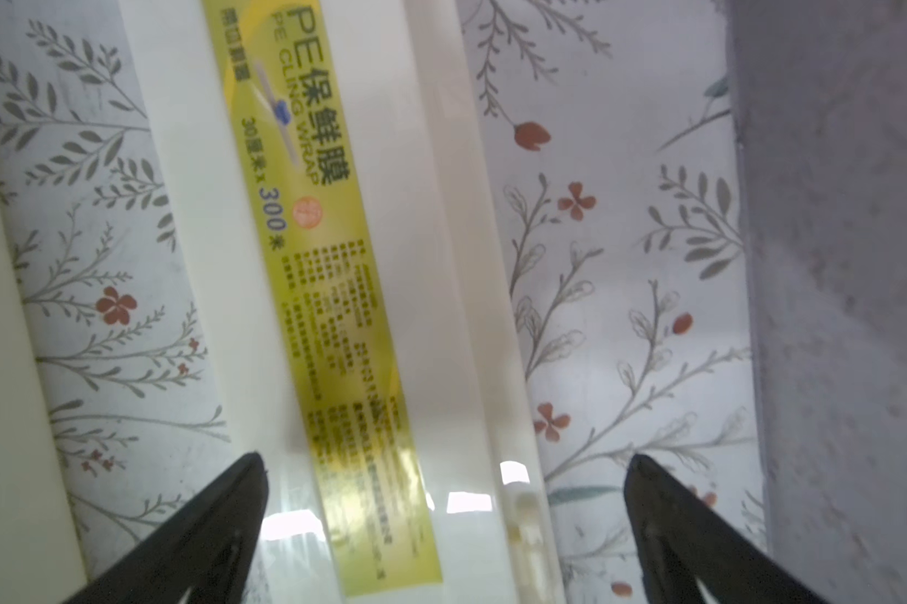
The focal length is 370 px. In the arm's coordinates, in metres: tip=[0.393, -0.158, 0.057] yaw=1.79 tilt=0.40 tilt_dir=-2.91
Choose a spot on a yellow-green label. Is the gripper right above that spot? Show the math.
Yellow-green label: at (311, 229)
Where the gripper would land: (448, 441)
Error right in the image ≈ -0.040 m
Error up in the image ≈ 0.060 m
Image right, in the arm's axes = (cos(yaw), sin(yaw)) = (cos(1.79), sin(1.79)) = (-0.217, 0.976)
Image up, in the arm's axes = (-sin(yaw), cos(yaw)) = (-0.976, -0.217)
Move = error right × image right + error up × image up = -0.040 × (-0.217, 0.976) + 0.060 × (-0.976, -0.217) = (-0.050, -0.052) m
Target = tip + move = (0.393, -0.158) + (-0.050, -0.052) = (0.343, -0.210) m
Distance to move = √((-0.050)² + (-0.052)²) = 0.072 m
Lined up (within 0.02 m)? 0.072 ≥ 0.02, so no
